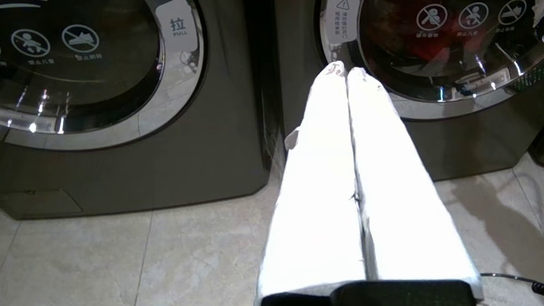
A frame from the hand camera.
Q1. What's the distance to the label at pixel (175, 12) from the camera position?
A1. Around 25.3 inches

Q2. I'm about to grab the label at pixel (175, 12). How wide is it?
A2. Around 2.2 inches

